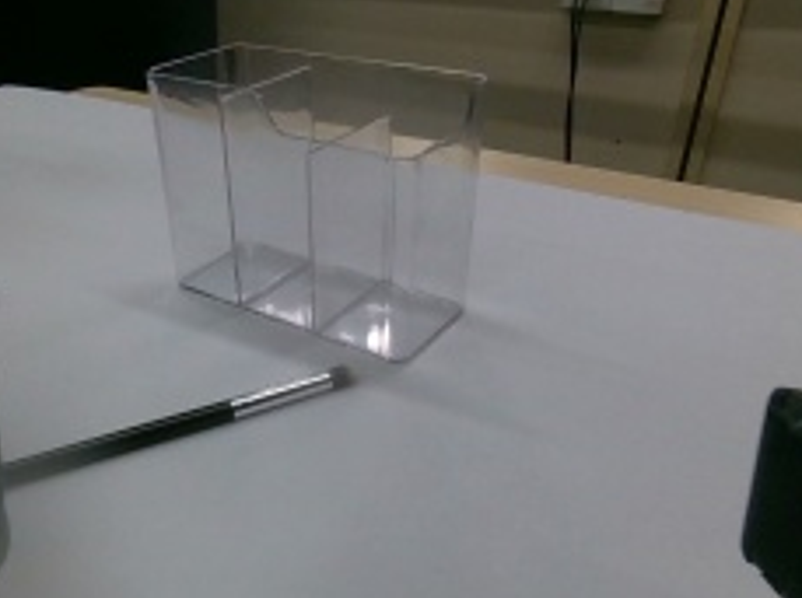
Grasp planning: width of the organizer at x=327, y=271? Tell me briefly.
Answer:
About 13 centimetres across.
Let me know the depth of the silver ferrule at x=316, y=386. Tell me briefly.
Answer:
Roughly 29 centimetres.
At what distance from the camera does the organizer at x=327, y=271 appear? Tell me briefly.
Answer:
The camera is 30 centimetres from the organizer at x=327, y=271.
